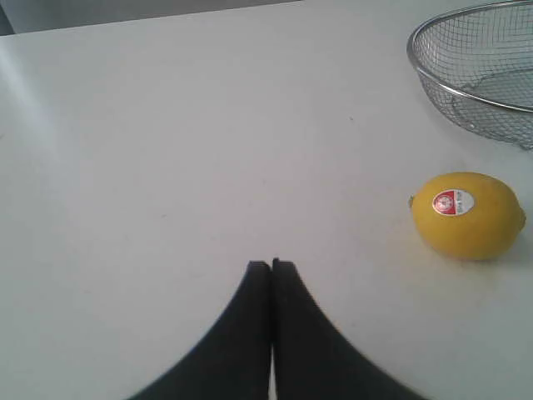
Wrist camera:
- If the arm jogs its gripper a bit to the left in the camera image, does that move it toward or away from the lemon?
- Away from
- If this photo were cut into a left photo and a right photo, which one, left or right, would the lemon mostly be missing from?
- Left
